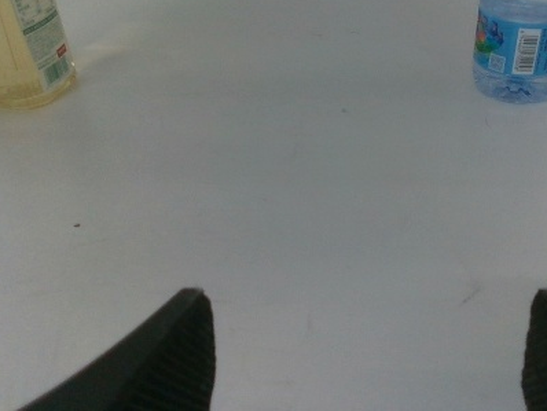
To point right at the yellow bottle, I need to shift nine inches to the left and one inch up.
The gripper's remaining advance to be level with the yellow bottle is twelve inches.
